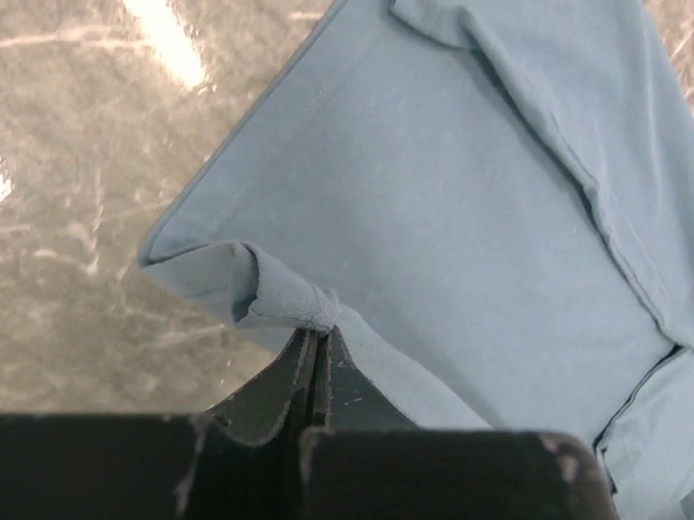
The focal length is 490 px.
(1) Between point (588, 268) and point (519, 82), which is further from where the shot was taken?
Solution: Point (588, 268).
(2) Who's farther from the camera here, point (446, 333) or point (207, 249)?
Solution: Point (446, 333).
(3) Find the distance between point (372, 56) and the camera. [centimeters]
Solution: Approximately 23.6 centimeters.
